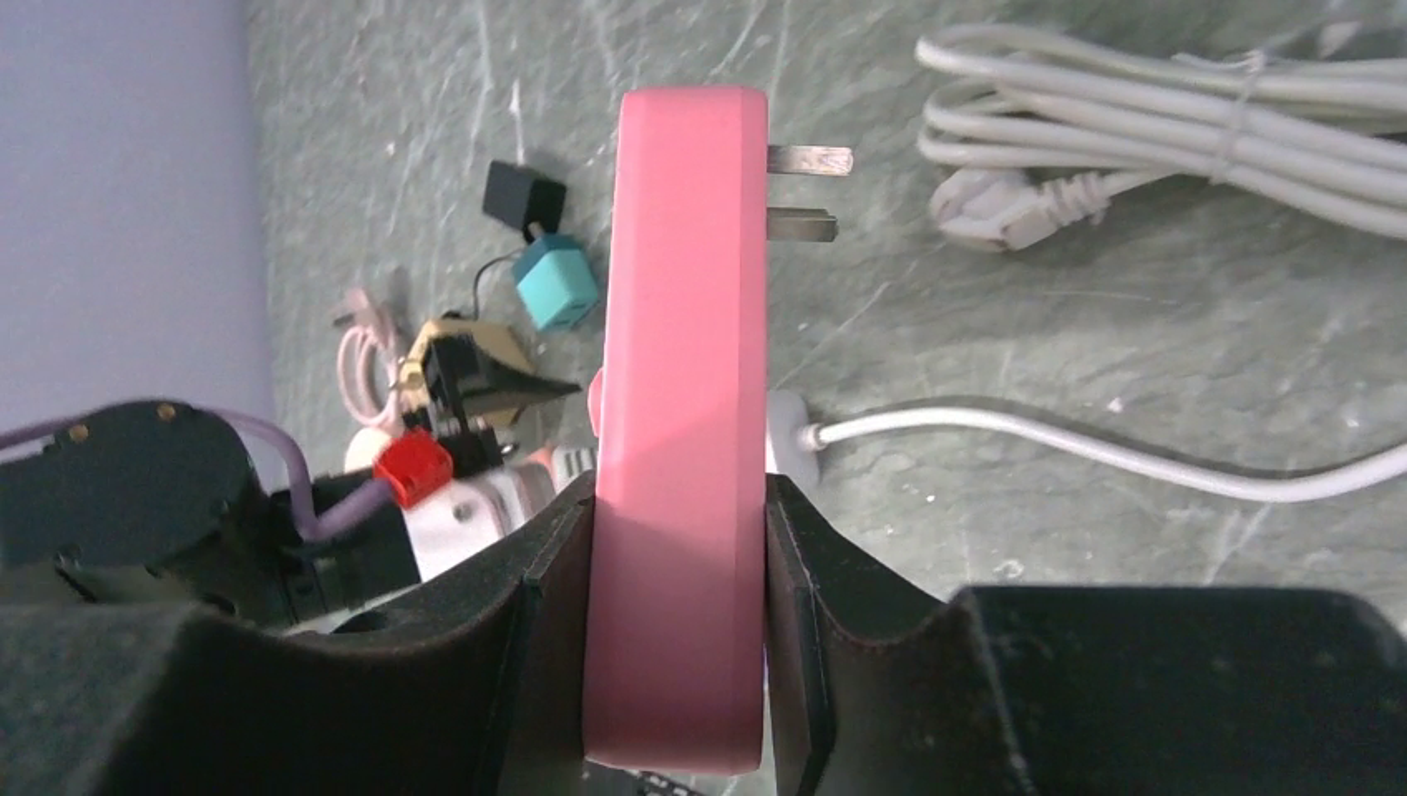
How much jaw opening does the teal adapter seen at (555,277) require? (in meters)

Approximately 0.046 m.

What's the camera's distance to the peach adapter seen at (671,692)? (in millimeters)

Somewhere near 114 mm.

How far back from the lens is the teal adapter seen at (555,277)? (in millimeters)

409 mm.

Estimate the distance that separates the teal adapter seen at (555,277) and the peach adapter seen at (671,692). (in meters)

Straight line: 0.328 m.

